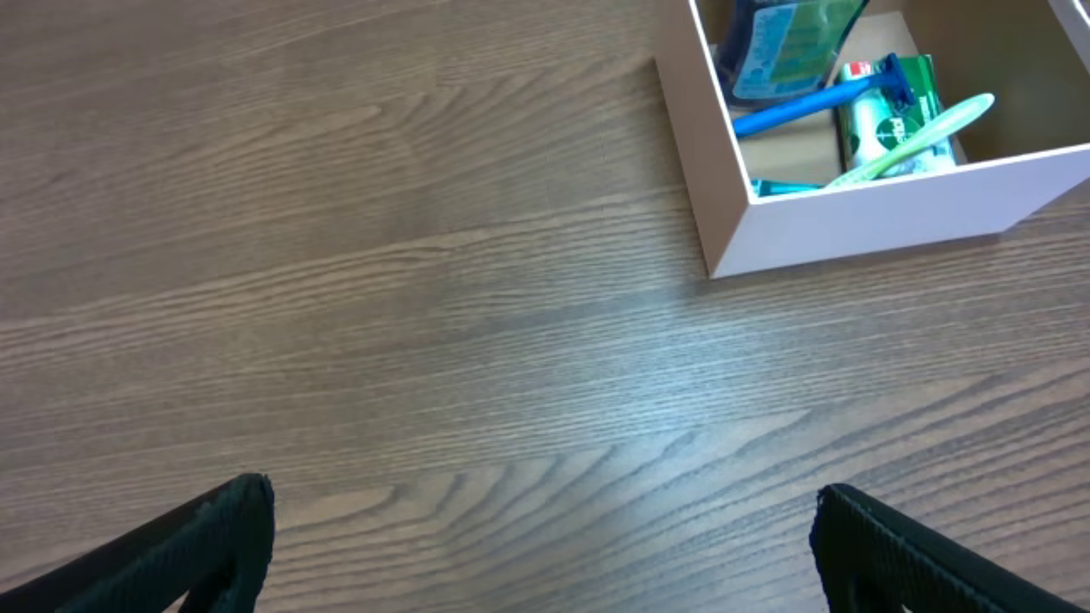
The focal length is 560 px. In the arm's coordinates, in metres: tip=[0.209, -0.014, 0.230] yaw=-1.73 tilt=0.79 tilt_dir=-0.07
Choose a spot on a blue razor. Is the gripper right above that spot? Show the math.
Blue razor: pixel (888, 79)
Where the gripper would land: (580, 499)
Gap right in the picture ≈ 0.197 m
Gap up in the picture ≈ 0.251 m
Picture right, in the arm's axes = (cos(yaw), sin(yaw)) = (cos(-1.73), sin(-1.73)) = (-0.159, -0.987)
Picture up, in the arm's axes = (-sin(yaw), cos(yaw)) = (0.987, -0.159)
Move = gap right · picture right + gap up · picture up = 0.197 · (-0.159, -0.987) + 0.251 · (0.987, -0.159) = (0.216, -0.234) m
Target = tip + move = (0.209, -0.014) + (0.216, -0.234) = (0.425, -0.248) m
Length of the move = √(0.216² + (-0.234)²) = 0.318 m
Lined up (within 0.02 m)? 0.318 ≥ 0.02, so no
